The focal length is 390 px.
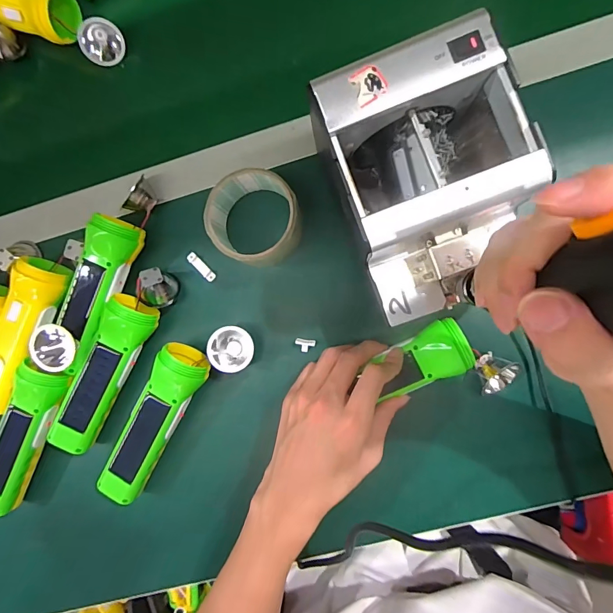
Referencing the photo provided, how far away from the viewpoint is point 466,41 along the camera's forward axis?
0.822 ft

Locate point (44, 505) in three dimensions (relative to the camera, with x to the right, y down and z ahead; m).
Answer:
(-0.289, 0.219, 0.433)

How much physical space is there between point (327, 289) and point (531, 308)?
0.265 m

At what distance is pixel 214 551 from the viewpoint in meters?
0.418

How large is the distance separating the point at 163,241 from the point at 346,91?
258mm

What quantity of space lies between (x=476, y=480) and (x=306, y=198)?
329 millimetres

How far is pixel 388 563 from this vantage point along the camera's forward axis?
0.411 meters

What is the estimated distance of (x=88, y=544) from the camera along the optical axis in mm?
427

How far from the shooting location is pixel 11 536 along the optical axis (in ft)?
1.460

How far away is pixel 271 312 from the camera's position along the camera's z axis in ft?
1.355

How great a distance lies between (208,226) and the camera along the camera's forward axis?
36.6 centimetres

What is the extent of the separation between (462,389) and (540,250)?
0.819 feet

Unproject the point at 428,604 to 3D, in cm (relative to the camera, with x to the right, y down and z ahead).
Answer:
(10.1, 24.7, 32.5)

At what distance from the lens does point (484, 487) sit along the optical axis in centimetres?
38.8

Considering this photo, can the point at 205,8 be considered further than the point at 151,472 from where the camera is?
Yes

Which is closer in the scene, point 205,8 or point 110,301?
point 110,301

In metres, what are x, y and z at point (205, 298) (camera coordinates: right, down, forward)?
(-0.108, -0.009, 0.417)

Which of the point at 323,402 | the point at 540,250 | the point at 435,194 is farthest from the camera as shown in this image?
the point at 323,402

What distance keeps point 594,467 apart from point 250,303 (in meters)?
0.365

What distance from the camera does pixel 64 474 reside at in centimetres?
42.7

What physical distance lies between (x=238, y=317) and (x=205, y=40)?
460 millimetres

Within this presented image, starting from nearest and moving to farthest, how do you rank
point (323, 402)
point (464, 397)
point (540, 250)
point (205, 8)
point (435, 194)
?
1. point (540, 250)
2. point (435, 194)
3. point (323, 402)
4. point (464, 397)
5. point (205, 8)
